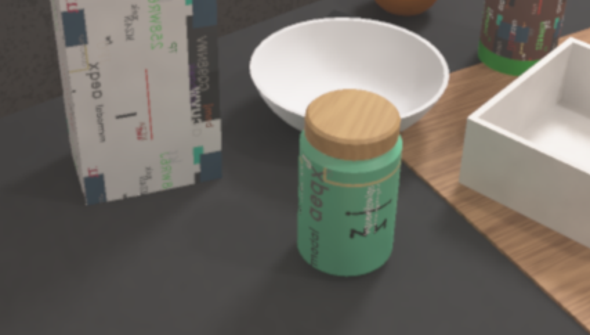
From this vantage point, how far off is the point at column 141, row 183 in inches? 26
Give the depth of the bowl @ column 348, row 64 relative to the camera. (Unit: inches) 31
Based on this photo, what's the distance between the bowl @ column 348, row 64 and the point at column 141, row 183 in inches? 8
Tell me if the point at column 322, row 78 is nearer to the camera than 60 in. Yes.
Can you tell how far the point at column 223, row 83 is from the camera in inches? 31
